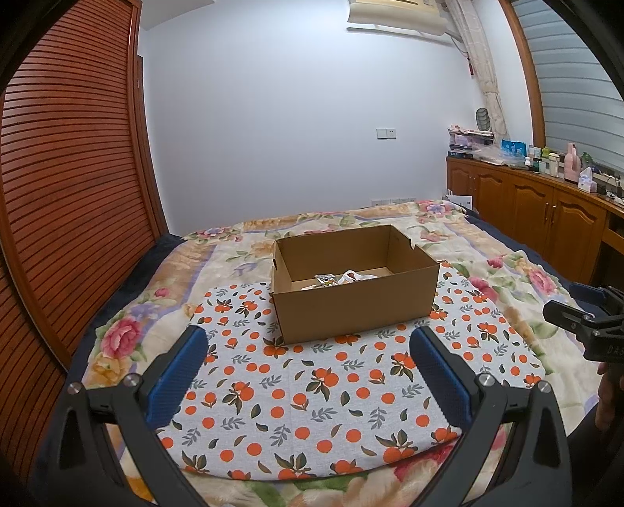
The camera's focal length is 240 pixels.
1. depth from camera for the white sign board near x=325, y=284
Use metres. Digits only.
Not in view
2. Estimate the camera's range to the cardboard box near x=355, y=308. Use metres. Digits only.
0.41
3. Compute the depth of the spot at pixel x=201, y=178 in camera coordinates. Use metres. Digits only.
1.76
